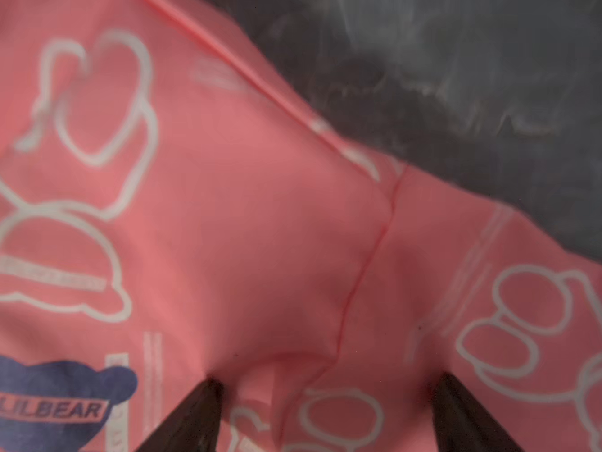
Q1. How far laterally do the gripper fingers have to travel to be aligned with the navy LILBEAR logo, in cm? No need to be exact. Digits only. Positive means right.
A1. -8

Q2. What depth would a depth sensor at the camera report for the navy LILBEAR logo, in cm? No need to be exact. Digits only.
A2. 9

